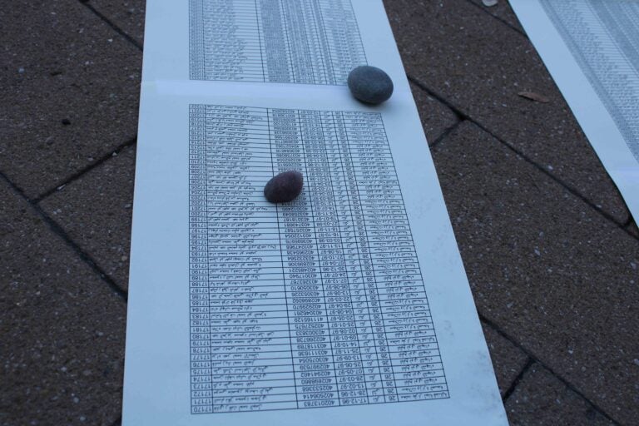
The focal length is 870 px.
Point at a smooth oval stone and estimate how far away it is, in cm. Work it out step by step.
Pixel: (370, 84)
Endpoints: (349, 76), (392, 93)
Apparent size = sqrt((392 - 349)^2 + (93 - 76)^2) = 46 px
Actual size: about 4.1 cm
Depth = focal length * actual size / apparent size = 870 * 4.1 / 46 = 77.5 cm
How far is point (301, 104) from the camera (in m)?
0.77
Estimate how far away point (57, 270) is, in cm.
64.7
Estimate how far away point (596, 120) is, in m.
0.82
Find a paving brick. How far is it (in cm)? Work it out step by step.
Pixel: (99, 212)
Endpoints: (99, 165), (109, 275)
Apparent size = sqrt((109 - 99)^2 + (275 - 165)^2) = 110 px
Actual size: about 8.6 cm
Depth = focal length * actual size / apparent size = 870 * 8.6 / 110 = 68.0 cm
